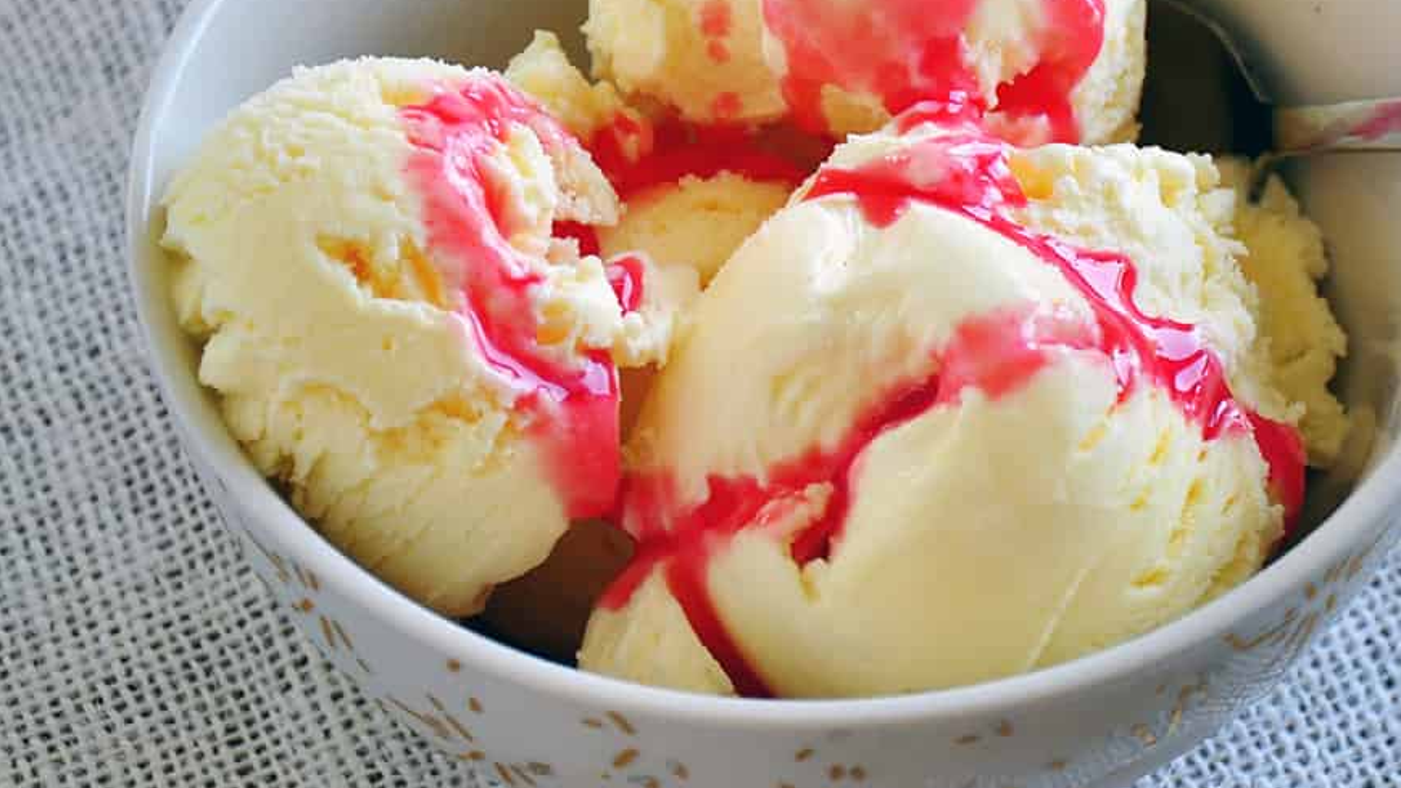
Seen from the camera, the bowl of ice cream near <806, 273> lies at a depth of 34.3 cm.
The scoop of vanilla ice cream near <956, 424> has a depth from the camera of 33.1 cm.
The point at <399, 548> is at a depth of 34.6 cm.
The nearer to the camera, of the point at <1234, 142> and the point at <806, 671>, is the point at <806, 671>.
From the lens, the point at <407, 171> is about 34.7 cm away.
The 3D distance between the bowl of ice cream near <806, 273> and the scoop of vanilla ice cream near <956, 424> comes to 2.3 cm.
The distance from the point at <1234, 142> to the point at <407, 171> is 9.9 cm.
